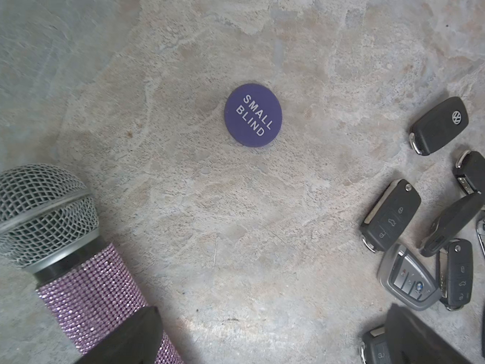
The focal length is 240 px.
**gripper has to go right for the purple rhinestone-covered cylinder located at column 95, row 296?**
No

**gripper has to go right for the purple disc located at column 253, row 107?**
No

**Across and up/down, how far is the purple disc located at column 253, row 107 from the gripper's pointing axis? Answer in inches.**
Left by 0.7 in, then up by 1.8 in

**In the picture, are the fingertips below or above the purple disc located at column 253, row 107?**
Below

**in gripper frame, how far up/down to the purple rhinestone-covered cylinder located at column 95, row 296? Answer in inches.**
Down by 1.1 in

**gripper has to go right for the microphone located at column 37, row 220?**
No

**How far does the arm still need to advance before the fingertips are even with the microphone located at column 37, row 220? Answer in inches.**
Roughly 1.5 in

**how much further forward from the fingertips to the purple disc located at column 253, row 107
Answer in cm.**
Roughly 13.3 cm

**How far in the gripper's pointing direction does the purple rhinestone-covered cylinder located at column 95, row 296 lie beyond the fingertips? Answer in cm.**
Roughly 3.0 cm

